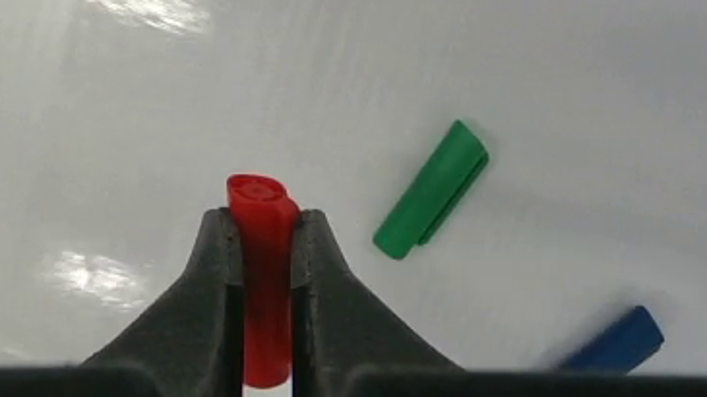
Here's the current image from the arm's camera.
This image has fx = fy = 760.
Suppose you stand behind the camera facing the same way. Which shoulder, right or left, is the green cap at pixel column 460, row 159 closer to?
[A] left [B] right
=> B
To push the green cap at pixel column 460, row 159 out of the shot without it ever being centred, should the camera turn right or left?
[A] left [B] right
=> A
